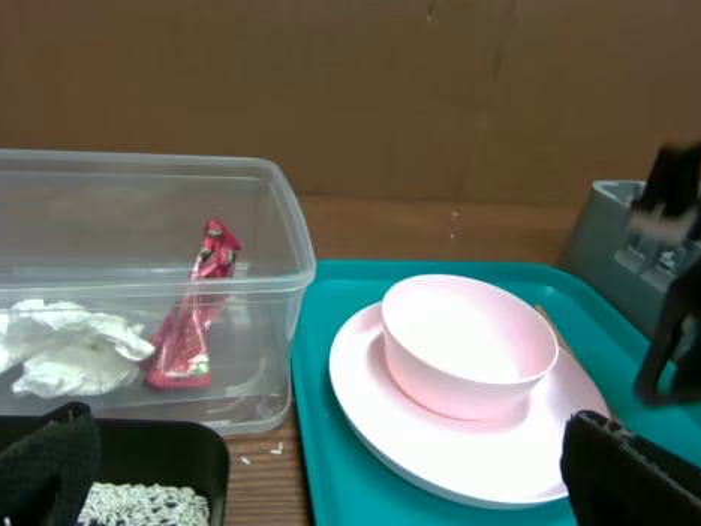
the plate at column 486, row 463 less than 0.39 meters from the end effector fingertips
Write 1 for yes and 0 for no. 1
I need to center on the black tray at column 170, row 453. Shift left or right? left
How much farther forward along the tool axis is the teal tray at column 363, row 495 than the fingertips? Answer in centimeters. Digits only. 11.2
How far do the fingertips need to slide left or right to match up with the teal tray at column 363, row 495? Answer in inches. 0.7 to the right
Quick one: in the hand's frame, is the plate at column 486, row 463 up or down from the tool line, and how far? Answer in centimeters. 16.5 down
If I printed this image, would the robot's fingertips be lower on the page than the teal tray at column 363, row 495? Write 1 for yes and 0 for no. 0
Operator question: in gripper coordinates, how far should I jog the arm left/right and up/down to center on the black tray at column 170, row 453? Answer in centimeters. 8.2 to the left / 12.6 down
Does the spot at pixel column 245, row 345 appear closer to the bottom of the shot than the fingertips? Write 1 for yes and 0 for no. 0
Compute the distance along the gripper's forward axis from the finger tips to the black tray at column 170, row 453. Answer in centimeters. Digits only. 10.7
